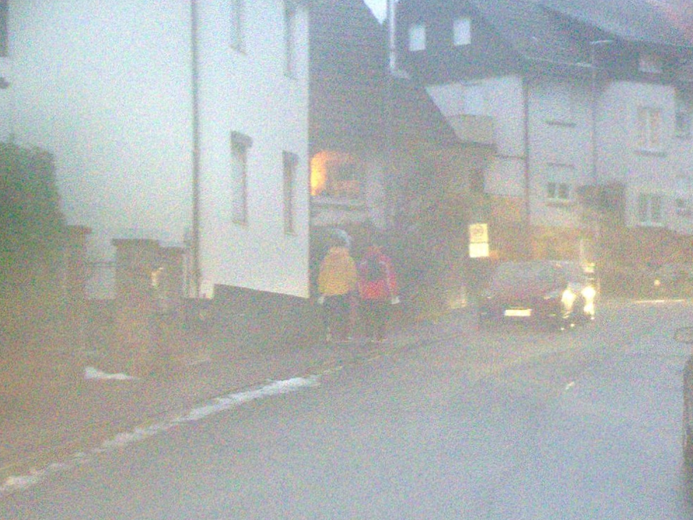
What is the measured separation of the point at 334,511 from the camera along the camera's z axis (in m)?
15.6

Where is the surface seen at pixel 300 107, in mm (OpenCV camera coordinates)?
(-725, -2386, 38240)

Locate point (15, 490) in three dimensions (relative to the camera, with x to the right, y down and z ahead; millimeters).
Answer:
(-2126, 1470, 15509)

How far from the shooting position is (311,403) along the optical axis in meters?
25.8

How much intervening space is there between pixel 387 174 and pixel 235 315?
2223cm

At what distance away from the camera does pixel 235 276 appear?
34150 millimetres

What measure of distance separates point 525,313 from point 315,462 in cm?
3094

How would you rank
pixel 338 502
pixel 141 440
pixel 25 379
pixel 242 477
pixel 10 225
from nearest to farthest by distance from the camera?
pixel 338 502, pixel 242 477, pixel 141 440, pixel 10 225, pixel 25 379

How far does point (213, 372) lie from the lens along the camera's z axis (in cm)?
3046

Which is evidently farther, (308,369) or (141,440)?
(308,369)

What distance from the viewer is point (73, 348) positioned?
82.5ft

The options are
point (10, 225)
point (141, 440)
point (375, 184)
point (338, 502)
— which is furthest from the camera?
point (375, 184)

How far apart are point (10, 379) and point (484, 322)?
1089 inches

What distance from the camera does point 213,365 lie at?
31811 millimetres

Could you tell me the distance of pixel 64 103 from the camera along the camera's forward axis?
35717 mm

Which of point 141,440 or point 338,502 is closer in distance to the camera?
point 338,502

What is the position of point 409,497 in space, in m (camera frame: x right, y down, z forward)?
(0.41, 1.54, 15.85)

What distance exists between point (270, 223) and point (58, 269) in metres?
13.0

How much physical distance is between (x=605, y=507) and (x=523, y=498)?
0.72m

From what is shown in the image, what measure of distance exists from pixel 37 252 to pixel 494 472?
656 cm

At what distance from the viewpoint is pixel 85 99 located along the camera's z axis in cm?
3552

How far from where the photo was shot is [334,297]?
1575 inches

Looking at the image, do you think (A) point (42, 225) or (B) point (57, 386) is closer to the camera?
(A) point (42, 225)
